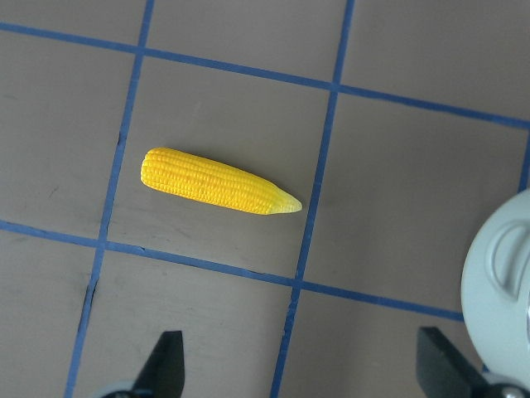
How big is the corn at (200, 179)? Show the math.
Physical size ≈ 18.0 cm
Edges: (143, 163), (300, 208)
Size in the image = √((300 - 143)² + (208 - 163)²) = 163 px
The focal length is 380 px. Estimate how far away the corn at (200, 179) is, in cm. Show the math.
Distance = focal length · physical size / size in the image = 380 · 18.0 / 163 = 42.0 cm
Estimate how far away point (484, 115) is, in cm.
45.8
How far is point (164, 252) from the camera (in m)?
0.458
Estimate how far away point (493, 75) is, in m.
0.459
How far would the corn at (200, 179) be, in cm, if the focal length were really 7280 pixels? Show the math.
Distance = focal length · physical size / size in the image = 7280 · 18.0 / 163 = 803.9 cm
